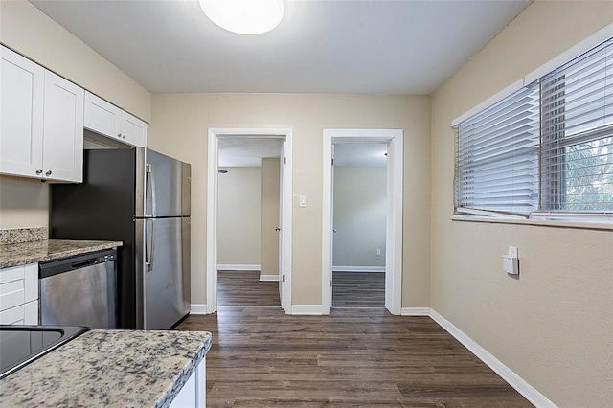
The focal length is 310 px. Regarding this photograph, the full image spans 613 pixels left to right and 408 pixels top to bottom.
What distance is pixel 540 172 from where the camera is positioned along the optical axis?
1.83 meters

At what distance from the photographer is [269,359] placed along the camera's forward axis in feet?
7.58

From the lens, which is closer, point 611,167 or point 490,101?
point 611,167

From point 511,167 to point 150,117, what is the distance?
340 cm

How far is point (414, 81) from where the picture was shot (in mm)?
2996

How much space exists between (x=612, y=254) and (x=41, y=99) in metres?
3.27

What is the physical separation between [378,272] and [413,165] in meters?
3.33

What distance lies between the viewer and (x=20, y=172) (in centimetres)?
189

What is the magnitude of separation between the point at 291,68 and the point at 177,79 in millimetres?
1133

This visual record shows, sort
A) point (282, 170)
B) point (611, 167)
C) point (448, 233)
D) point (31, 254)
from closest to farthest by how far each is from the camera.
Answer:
point (611, 167)
point (31, 254)
point (448, 233)
point (282, 170)

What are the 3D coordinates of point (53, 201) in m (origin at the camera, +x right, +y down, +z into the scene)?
(-1.97, -0.02, 2.39)

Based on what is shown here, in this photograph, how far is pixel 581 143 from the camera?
1.57m

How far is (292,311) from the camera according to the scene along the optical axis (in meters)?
3.30

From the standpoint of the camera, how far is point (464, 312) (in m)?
2.62

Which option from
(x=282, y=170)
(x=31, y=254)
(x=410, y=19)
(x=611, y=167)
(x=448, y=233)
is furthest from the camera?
(x=282, y=170)

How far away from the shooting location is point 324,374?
2.11 metres

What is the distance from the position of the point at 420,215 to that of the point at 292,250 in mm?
1439

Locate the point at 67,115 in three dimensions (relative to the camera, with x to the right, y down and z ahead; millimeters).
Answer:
(-1715, -636, 2207)

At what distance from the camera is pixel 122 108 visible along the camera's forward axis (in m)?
2.84

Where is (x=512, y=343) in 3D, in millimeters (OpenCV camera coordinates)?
(1345, 908, 2004)

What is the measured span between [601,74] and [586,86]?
73 mm

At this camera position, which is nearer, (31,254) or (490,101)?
(31,254)

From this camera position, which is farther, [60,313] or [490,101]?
[490,101]
